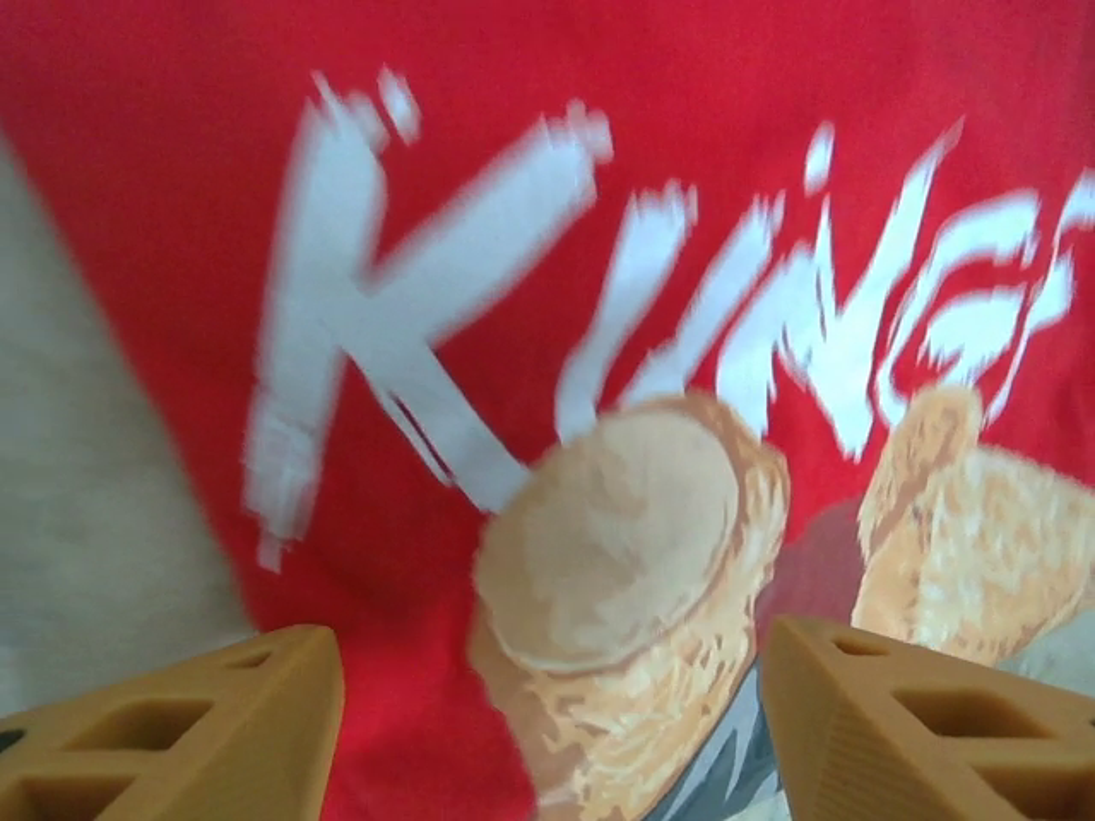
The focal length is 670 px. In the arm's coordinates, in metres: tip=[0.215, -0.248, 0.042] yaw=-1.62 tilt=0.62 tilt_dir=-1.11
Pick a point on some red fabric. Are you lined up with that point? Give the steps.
Red fabric: at (149, 115)
Going straight down, the gripper lands at: (493, 605)
Gap right in the picture ≈ -0.042 m
Gap up in the picture ≈ 0.069 m
Picture right, in the arm's axes = (cos(yaw), sin(yaw)) = (cos(-1.62), sin(-1.62)) = (-0.049, -0.999)
Picture up, in the arm's axes = (-sin(yaw), cos(yaw)) = (0.999, -0.049)
Move = gap right × picture right + gap up × picture up = -0.042 × (-0.049, -0.999) + 0.069 × (0.999, -0.049) = (0.071, 0.039) m
Goal = tip + move = (0.215, -0.248) + (0.071, 0.039) = (0.286, -0.209) m
Distance to move = √(0.071² + 0.039²) = 0.081 m
Lined up (within 0.02 m)? 0.081 ≥ 0.02, so no
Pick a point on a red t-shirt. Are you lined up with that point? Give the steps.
Red t-shirt: at (686, 308)
Going straight down, the gripper lands at: (493, 605)
Gap right in the picture ≈ 0.033 m
Gap up in the picture ≈ 0.048 m
Picture right, in the arm's axes = (cos(yaw), sin(yaw)) = (cos(-1.62), sin(-1.62)) = (-0.049, -0.999)
Picture up, in the arm's axes = (-sin(yaw), cos(yaw)) = (0.999, -0.049)
Move = gap right × picture right + gap up × picture up = 0.033 × (-0.049, -0.999) + 0.048 × (0.999, -0.049) = (0.046, -0.035) m
Goal = tip + move = (0.215, -0.248) + (0.046, -0.035) = (0.261, -0.283) m
Distance to move = √(0.046² + (-0.035)²) = 0.058 m
Lined up (within 0.02 m)? 0.058 ≥ 0.02, so no
